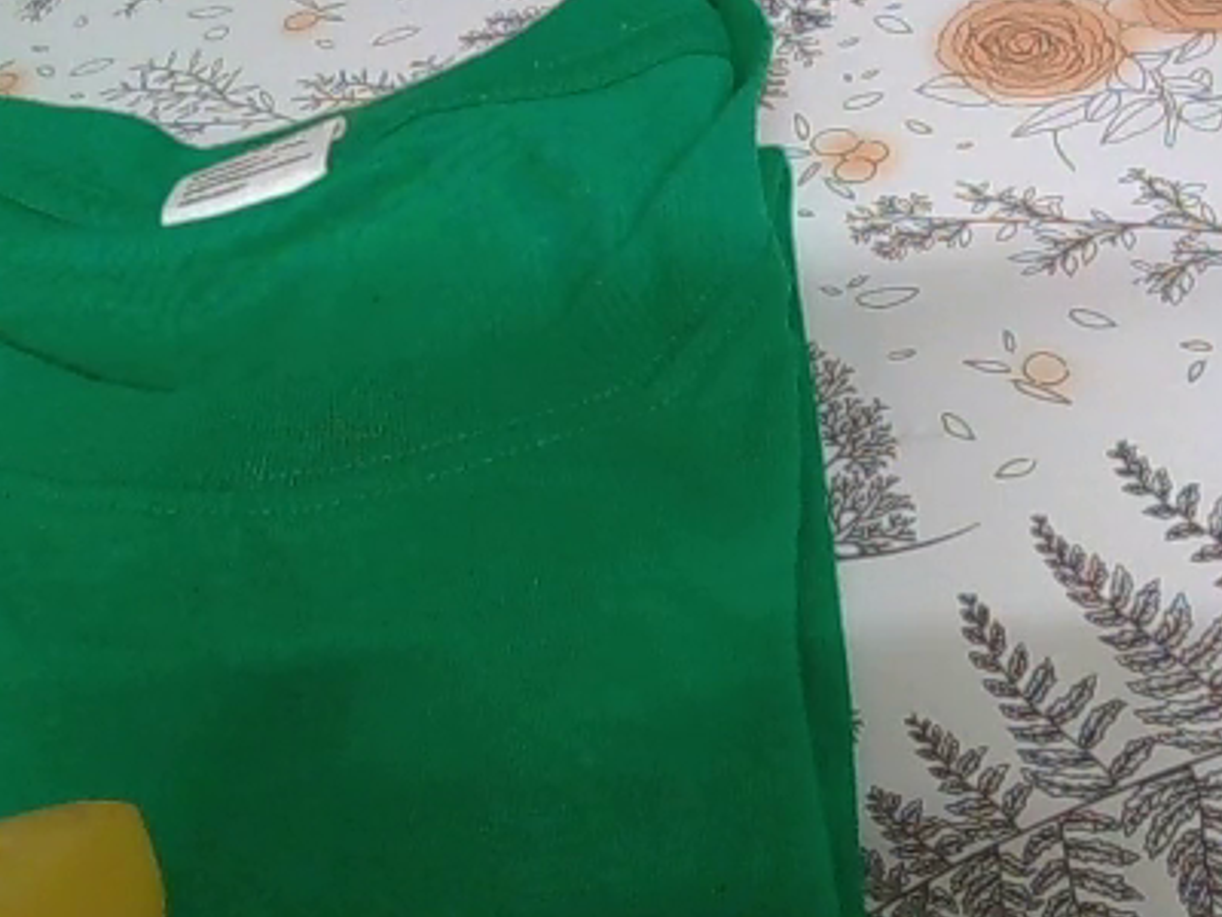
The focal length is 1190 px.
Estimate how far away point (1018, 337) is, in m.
0.207
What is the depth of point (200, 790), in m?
0.150
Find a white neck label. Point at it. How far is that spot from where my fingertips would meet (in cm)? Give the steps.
Where the fingertips would meet: at (745, 850), depth ≈ 9.4 cm
White neck label: at (288, 166), depth ≈ 20.6 cm
Forward = object depth − fingertip depth = 20.6 − 9.4 = 11.2 cm
Right of the fingertips ≈ -7.7 cm
Down from the fingertips ≈ -7.7 cm
Straight-line distance = √(forward² + right² + down²) = √(11.2² + (-7.7)² + (-7.7)²) = 15.6 cm
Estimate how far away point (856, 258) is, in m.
0.224
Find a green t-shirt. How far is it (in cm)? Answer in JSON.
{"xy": [355, 521], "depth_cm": 17.2}
